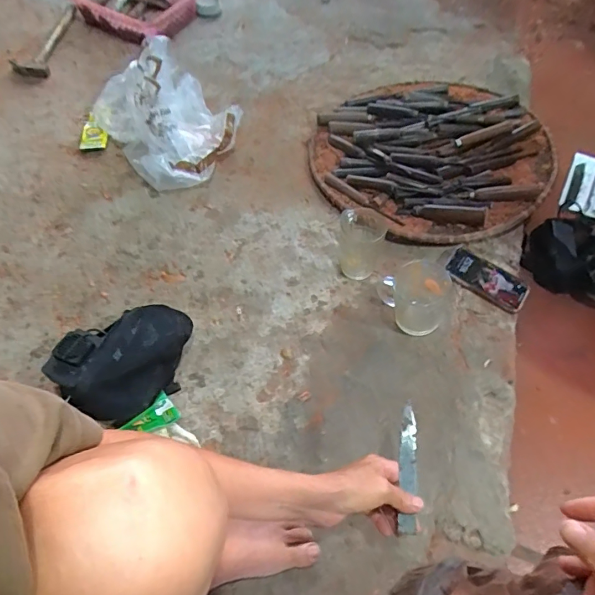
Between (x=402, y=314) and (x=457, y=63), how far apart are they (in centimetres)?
78.8

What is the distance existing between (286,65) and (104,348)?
848 millimetres

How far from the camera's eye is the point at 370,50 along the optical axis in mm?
1134

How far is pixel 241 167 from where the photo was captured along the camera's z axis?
918 millimetres

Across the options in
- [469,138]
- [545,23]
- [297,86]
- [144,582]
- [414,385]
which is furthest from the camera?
[545,23]

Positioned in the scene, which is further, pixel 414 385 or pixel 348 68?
pixel 348 68

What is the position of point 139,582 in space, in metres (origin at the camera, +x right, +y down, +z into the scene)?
(-0.067, 0.120, 0.184)

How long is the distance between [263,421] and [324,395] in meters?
0.101

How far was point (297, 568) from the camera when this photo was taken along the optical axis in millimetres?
546

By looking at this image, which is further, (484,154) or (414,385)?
(484,154)

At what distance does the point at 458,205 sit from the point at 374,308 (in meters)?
0.272

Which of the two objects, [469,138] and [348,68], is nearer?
[469,138]

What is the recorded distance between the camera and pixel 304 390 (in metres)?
0.680

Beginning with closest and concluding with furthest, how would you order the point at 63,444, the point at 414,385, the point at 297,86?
1. the point at 63,444
2. the point at 414,385
3. the point at 297,86

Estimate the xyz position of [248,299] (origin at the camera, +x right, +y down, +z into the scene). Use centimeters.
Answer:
(-8.6, 0.4, 76.7)

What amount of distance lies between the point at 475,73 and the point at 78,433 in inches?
46.76

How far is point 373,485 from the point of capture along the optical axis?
450 mm

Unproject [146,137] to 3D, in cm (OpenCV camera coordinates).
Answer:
(-30.9, -32.7, 89.2)

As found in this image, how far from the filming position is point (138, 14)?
40.37 inches

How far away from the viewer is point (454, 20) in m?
1.271

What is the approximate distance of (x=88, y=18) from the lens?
100.0 cm

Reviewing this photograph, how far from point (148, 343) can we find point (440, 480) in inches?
17.98

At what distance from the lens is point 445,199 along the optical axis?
33.03 inches
